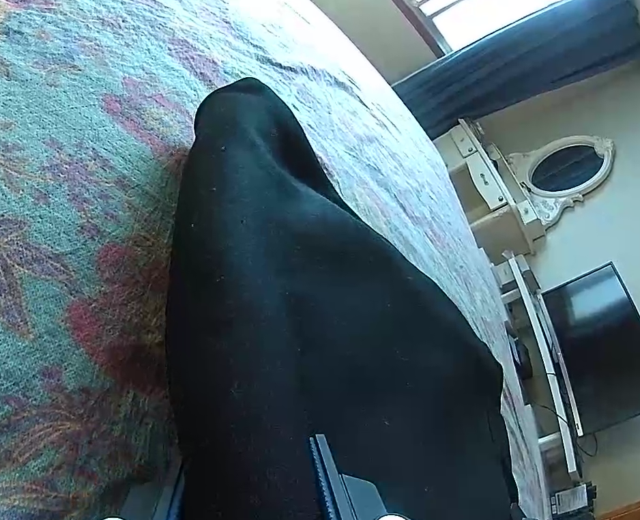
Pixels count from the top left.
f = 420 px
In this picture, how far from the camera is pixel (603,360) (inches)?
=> ~64.8 in
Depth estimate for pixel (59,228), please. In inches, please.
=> ~5.3 in
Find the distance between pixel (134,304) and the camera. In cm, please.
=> ~14.8 cm
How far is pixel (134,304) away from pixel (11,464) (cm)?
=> ~7.8 cm
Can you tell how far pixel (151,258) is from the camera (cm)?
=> ~16.8 cm
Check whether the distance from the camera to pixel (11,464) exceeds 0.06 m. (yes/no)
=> Yes
